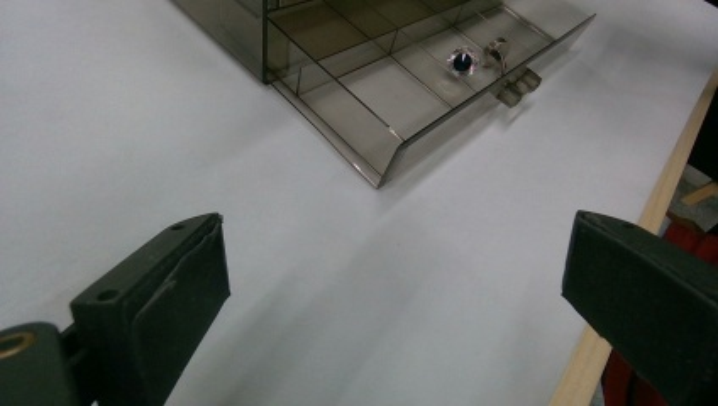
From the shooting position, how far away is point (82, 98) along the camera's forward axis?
0.523ft

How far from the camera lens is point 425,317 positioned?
0.453 feet

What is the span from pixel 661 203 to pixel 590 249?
6.99 inches

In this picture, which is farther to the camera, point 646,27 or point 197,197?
point 646,27

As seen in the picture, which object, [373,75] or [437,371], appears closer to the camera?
[437,371]

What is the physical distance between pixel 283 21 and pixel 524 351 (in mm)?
178

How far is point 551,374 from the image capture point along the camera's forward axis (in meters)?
0.137

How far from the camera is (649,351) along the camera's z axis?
6.8 cm

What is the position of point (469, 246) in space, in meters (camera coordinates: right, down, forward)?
(0.050, 0.019, 0.161)

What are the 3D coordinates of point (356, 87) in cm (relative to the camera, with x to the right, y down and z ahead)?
(0.0, -6.4, 20.2)

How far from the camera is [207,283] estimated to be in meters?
0.078

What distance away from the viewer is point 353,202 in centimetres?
16.0

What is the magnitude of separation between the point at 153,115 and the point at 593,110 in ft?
0.873

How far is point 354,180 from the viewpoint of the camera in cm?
16.7

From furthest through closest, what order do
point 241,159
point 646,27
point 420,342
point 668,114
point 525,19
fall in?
point 646,27, point 525,19, point 668,114, point 241,159, point 420,342

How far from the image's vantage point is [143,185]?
143mm

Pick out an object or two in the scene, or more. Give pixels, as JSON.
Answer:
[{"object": "metal ring", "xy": [498, 49]}]

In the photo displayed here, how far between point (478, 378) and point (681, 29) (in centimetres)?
44.3
